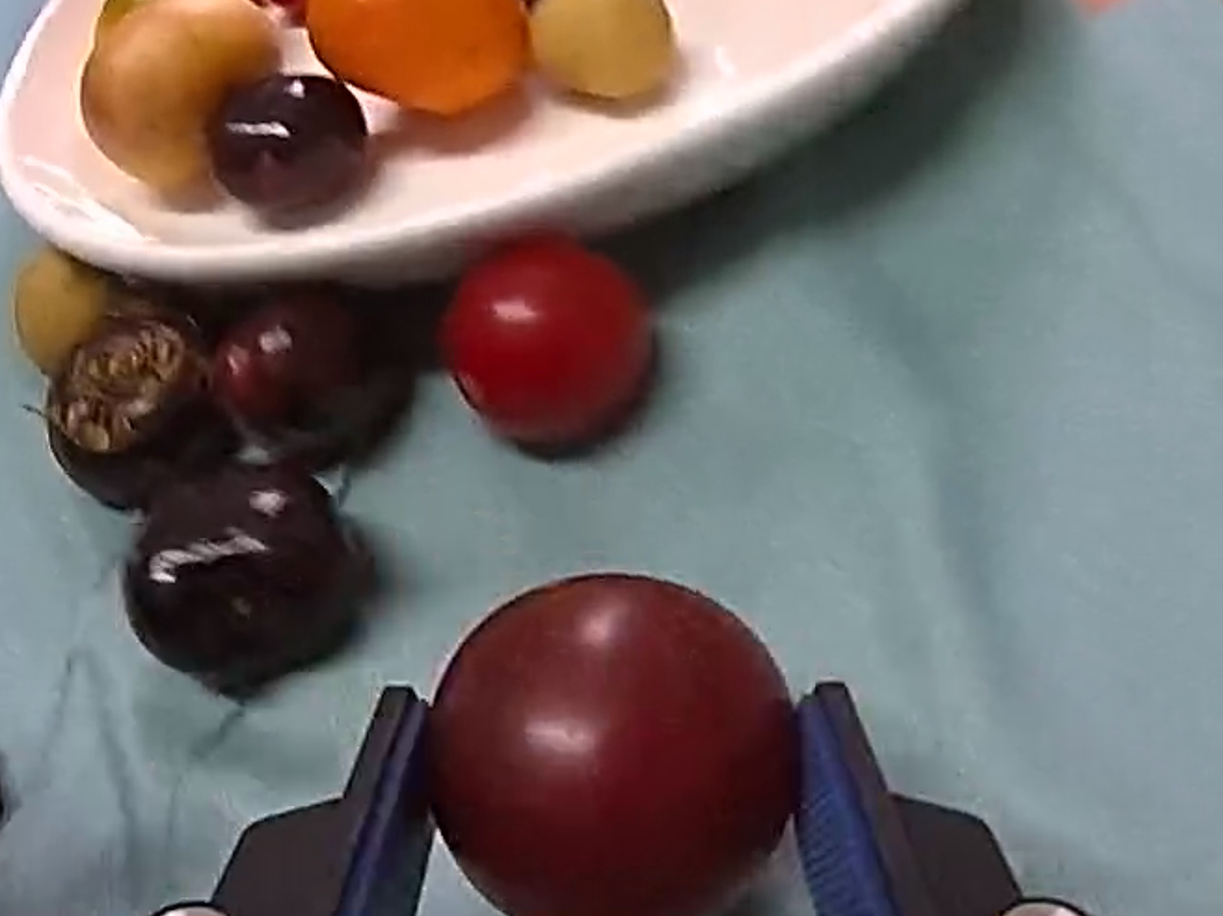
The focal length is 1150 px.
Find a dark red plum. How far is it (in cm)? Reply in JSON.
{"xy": [615, 788], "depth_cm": 9.8}
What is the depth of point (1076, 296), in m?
0.174
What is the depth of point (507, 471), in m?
0.182
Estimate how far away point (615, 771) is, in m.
0.098
